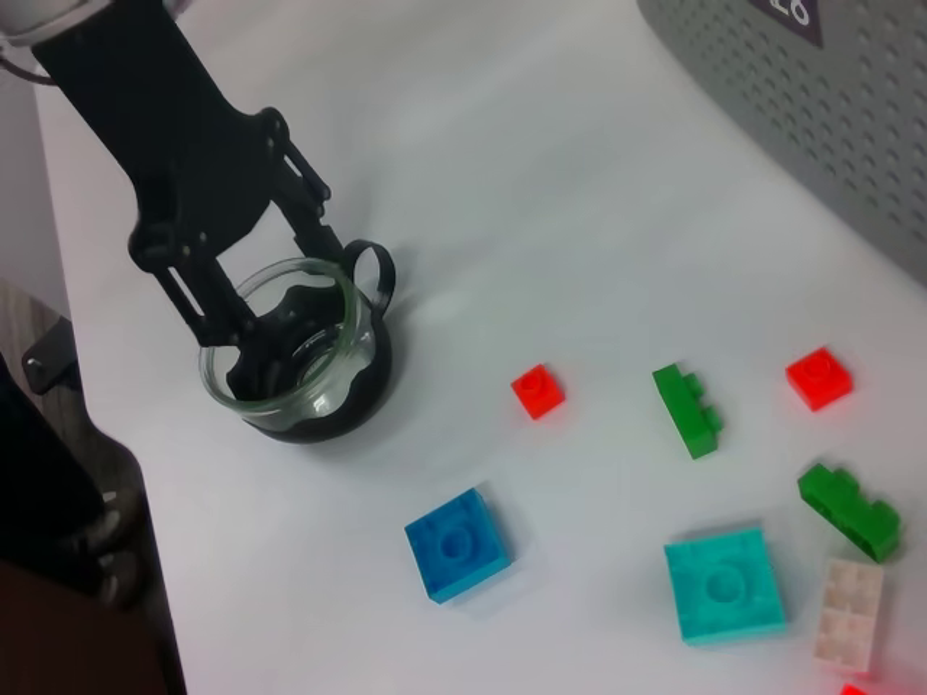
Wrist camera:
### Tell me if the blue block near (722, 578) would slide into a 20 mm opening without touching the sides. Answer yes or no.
no

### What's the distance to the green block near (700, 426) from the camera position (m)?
That's 0.308 m.

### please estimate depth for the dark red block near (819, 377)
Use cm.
I'd say 30.4 cm.

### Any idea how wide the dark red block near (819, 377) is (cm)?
My estimate is 1.7 cm.

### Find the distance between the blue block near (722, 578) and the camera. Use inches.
I'd estimate 11.1 in.

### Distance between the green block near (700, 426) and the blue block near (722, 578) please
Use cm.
Close to 5.3 cm.

